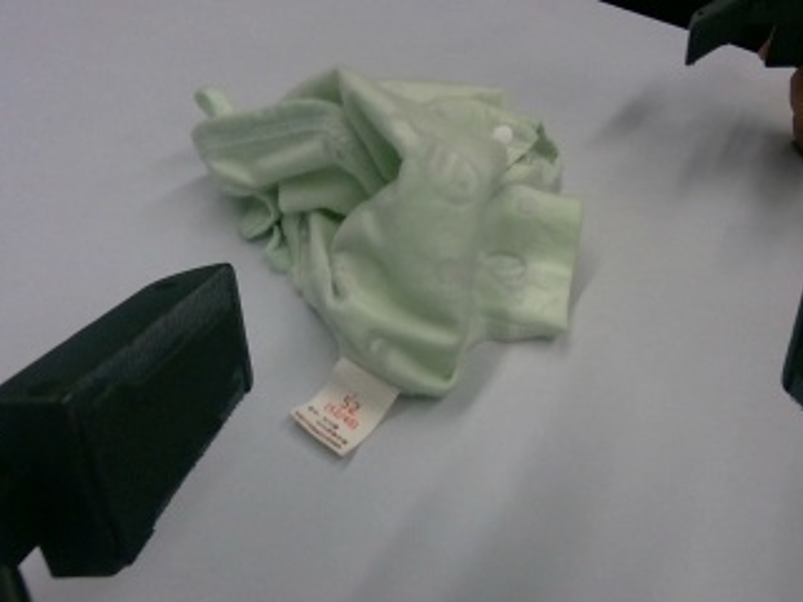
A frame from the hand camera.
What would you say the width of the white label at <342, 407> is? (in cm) 2.5 cm
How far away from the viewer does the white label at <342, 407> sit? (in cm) 15.6 cm
